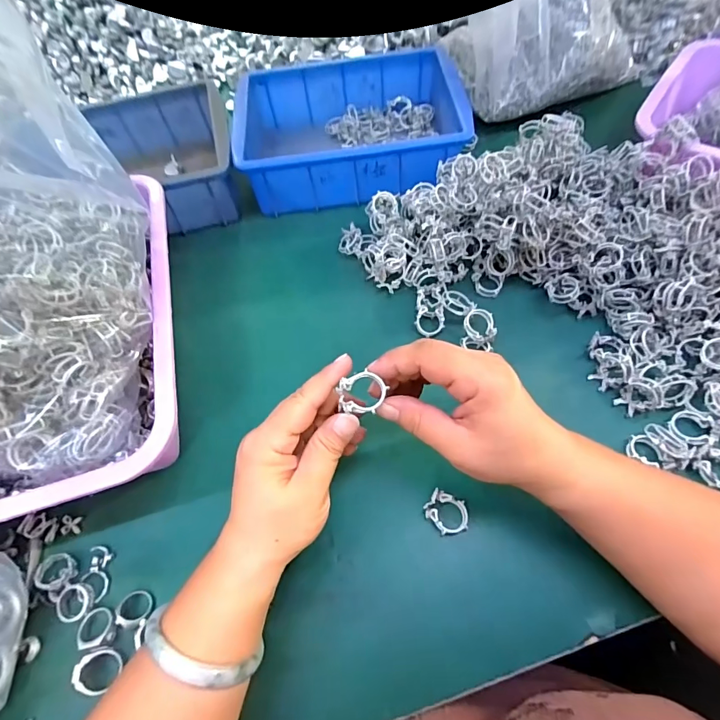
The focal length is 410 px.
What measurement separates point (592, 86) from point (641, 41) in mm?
101

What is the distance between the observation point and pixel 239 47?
0.635 meters

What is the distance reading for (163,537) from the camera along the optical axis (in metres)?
0.310

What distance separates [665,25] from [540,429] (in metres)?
0.573

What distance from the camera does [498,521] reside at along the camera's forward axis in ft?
0.945

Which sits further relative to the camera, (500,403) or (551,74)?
(551,74)

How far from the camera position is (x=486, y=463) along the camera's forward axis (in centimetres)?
23.3

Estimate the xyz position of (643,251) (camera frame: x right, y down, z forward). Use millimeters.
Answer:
(237, -91, 345)

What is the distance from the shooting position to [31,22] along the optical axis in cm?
54.3

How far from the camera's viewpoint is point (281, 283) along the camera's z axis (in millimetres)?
426

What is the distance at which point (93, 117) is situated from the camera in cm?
48.0

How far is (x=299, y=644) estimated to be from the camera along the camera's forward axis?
26.6 cm

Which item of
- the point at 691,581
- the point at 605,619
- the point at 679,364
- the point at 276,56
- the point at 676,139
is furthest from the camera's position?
the point at 276,56

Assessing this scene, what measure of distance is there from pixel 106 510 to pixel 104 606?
67 millimetres

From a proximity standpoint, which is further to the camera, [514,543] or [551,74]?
[551,74]

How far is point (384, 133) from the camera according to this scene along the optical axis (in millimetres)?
505

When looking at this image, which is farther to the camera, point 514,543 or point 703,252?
point 703,252

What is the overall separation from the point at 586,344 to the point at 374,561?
0.251 m

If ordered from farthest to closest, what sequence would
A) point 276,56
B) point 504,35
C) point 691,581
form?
point 276,56, point 504,35, point 691,581

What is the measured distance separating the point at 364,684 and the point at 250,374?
0.245m

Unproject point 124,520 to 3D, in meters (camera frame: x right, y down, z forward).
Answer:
(-0.182, 0.124, 0.318)

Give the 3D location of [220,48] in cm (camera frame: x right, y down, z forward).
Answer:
(-21.4, -47.7, 63.0)

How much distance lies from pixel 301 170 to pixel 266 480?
0.323 metres
